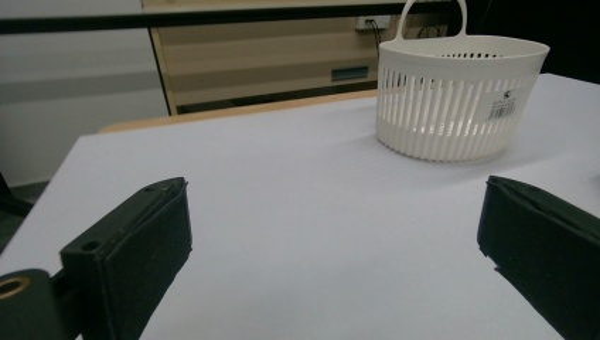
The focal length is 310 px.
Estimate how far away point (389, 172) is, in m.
0.29
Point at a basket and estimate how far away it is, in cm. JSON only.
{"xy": [457, 81], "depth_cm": 25.9}
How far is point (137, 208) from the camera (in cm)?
6.9
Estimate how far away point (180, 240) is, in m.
0.08
